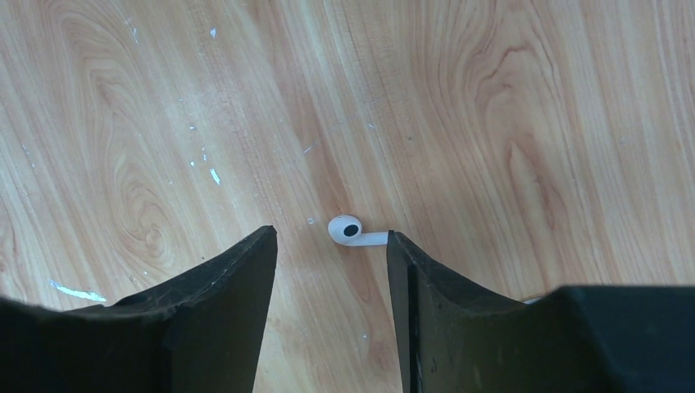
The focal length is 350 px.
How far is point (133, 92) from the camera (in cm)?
17.7
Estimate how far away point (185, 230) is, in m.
0.186
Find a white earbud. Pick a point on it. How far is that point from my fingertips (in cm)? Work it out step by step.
Where the fingertips would meet: pixel (329, 237), depth ≈ 14.9 cm
White earbud: pixel (346, 233), depth ≈ 17.5 cm
Forward = object depth − fingertip depth = 17.5 − 14.9 = 2.6 cm
Right of the fingertips ≈ 0.7 cm
Down from the fingertips ≈ 0.1 cm
Total distance = √(forward² + right² + down²) = √(2.6² + 0.7² + 0.1²) = 2.7 cm
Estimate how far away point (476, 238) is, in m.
0.177
